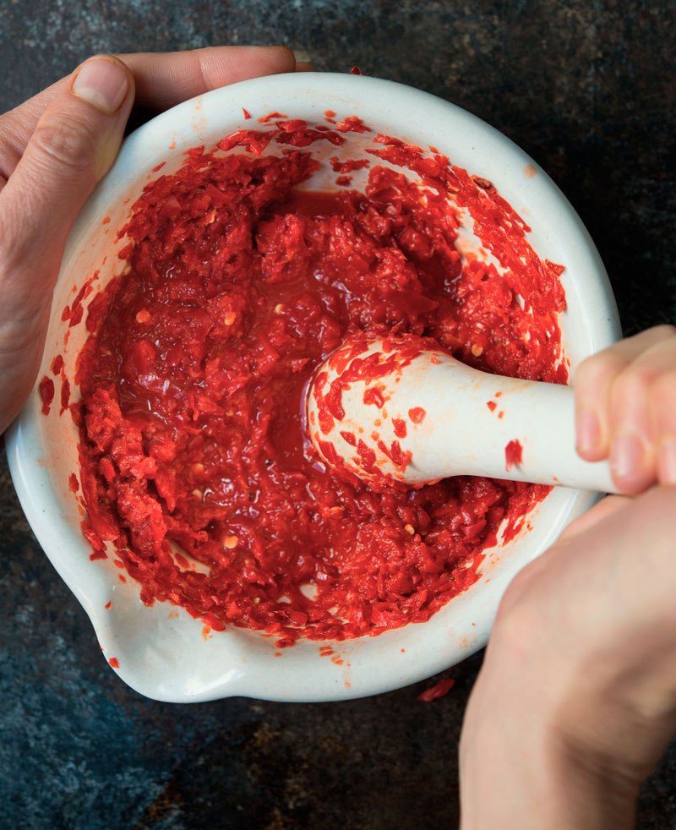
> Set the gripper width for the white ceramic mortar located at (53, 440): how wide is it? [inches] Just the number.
7.5
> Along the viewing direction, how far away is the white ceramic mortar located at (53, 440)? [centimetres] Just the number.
37.0
